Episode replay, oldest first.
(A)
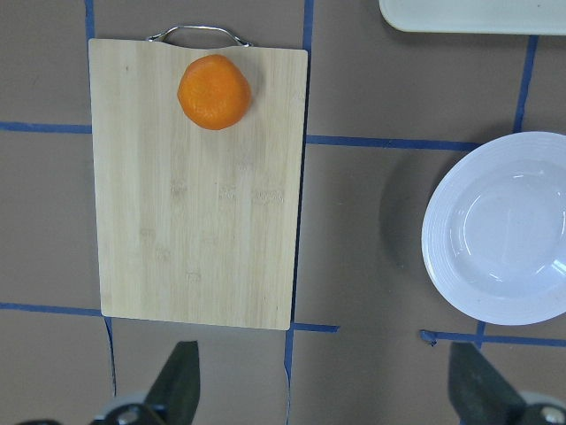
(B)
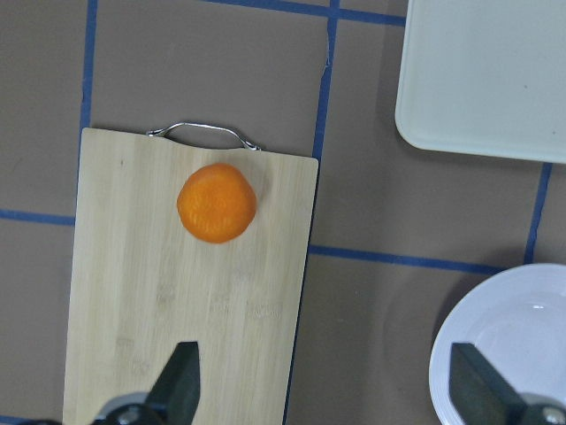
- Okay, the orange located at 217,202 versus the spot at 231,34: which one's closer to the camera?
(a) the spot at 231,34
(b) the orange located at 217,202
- b
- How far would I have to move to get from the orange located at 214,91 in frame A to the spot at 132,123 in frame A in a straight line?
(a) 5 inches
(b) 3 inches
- a
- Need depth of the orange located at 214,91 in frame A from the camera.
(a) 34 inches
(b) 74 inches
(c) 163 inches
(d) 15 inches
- d
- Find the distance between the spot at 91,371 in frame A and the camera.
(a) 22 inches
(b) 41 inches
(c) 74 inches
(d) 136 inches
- a
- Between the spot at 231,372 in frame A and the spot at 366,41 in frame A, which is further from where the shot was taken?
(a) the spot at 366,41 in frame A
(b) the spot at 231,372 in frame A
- b
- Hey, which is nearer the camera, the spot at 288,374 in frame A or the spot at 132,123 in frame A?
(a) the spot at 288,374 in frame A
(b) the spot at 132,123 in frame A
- b
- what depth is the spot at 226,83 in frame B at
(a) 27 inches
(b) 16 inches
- b
